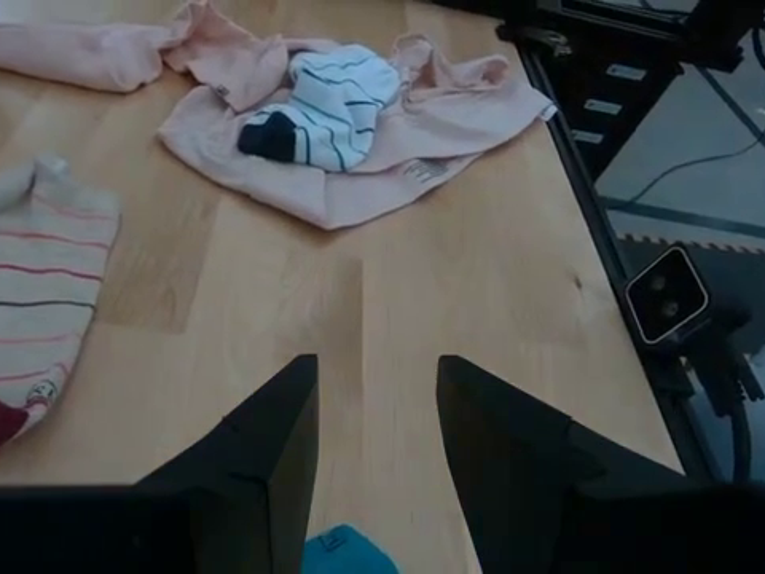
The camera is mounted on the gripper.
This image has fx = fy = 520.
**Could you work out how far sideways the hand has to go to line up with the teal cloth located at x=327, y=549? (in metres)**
left: 0.013m

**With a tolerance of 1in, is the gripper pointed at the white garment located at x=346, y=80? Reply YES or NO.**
NO

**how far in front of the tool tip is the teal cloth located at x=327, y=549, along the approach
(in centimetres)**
4.8cm

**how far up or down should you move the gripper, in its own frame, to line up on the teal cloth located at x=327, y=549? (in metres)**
down: 0.097m

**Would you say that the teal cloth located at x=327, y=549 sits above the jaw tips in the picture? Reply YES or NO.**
NO

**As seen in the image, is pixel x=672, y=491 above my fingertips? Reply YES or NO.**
NO

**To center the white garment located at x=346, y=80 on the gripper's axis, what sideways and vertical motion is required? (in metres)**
left: 0.002m, up: 0.072m

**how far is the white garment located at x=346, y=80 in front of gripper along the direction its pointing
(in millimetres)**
300mm

